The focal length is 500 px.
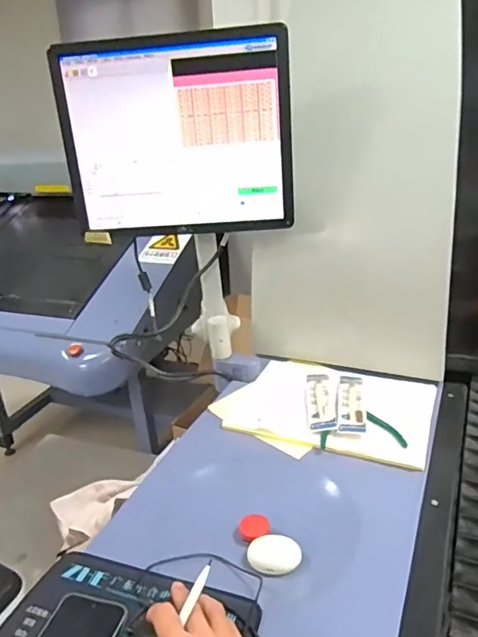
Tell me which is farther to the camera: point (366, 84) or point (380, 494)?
point (366, 84)

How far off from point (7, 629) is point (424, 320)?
2.427 feet

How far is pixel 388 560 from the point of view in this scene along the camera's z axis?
1.847 ft

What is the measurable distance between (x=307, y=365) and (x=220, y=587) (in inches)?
19.64

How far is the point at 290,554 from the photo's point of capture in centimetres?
59.7

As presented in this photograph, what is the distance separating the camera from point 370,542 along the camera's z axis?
58.2 centimetres

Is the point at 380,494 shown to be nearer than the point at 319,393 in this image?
Yes

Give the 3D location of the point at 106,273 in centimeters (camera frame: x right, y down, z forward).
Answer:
(-44.5, -15.0, 167.3)

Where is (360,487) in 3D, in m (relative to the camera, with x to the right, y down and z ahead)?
(0.160, 0.224, 0.658)

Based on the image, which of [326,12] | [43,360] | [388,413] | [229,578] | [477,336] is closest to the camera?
[229,578]

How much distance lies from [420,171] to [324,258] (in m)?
0.219

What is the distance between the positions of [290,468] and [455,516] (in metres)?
0.220

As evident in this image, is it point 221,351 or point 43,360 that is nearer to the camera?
point 221,351

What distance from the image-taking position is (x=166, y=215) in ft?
2.772

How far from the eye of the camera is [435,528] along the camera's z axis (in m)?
0.603

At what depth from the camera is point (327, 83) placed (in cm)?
91.7

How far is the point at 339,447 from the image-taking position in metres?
0.732

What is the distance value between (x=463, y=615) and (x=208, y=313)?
2.065ft

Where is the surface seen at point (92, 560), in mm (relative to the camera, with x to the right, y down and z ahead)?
(-172, 284, 585)

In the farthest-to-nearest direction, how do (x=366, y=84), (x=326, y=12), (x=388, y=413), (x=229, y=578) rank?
1. (x=326, y=12)
2. (x=366, y=84)
3. (x=388, y=413)
4. (x=229, y=578)

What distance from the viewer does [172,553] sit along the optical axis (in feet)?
1.965

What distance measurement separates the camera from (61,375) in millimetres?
1430

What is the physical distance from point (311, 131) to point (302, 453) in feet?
1.867
